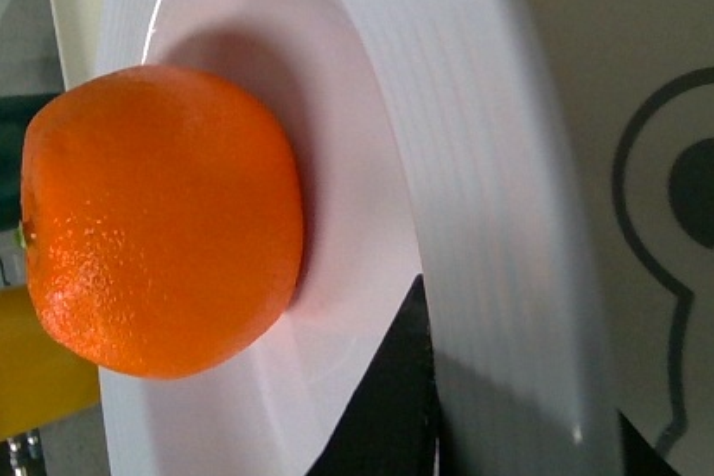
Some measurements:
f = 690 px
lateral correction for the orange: left
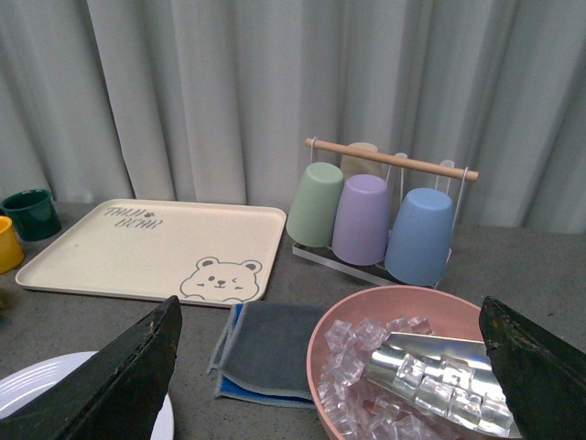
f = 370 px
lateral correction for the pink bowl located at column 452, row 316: right
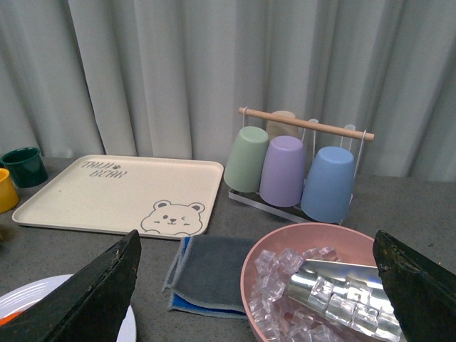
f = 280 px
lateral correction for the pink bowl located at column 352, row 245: right
